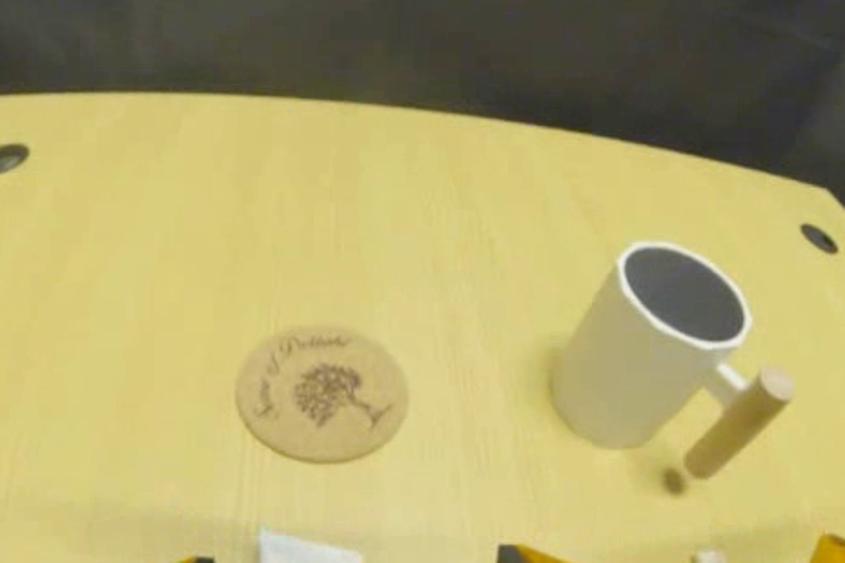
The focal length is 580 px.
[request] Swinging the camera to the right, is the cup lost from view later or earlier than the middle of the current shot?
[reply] later
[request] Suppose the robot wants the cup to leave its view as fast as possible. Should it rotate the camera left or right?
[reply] left
